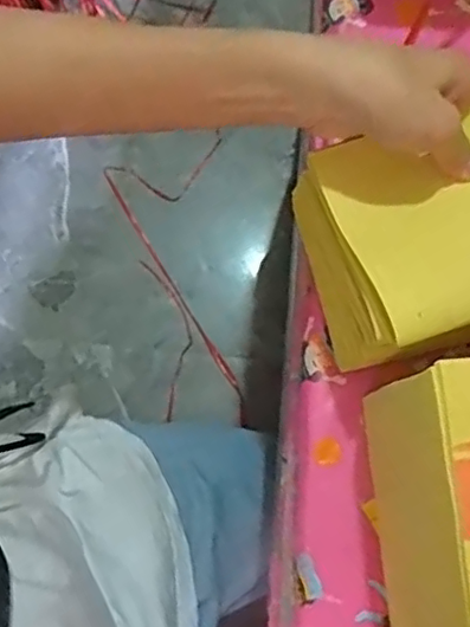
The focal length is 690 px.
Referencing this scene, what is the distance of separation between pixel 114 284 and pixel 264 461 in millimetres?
639

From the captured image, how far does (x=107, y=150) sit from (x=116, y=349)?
0.36m

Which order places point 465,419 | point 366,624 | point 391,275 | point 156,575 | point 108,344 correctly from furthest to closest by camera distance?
point 108,344, point 156,575, point 366,624, point 391,275, point 465,419

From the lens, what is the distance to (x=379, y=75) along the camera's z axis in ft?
1.00

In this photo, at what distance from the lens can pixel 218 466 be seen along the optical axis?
1.979 feet

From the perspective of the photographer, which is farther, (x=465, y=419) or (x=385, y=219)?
(x=385, y=219)

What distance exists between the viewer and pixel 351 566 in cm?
42.1

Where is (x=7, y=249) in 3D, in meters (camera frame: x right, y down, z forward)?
(-0.402, -0.115, 1.207)

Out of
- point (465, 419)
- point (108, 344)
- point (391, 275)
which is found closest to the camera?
point (465, 419)

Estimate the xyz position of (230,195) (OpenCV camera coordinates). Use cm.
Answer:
(-0.9, -21.3, 123.4)

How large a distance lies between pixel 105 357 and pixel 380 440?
77.4 centimetres

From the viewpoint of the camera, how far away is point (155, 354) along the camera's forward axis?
1199 mm

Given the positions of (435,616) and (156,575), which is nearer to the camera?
(435,616)

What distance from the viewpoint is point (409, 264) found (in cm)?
35.0

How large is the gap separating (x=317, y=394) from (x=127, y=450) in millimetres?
210

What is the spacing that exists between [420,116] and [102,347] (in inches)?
36.95

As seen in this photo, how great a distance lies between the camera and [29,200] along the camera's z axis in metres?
1.22

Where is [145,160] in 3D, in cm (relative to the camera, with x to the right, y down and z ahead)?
(-16.3, -27.8, 123.2)

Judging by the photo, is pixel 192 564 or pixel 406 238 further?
pixel 192 564

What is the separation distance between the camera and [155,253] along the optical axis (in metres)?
1.22

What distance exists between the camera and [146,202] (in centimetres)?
123.6

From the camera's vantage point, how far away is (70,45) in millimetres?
298

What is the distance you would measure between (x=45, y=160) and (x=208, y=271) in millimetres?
353
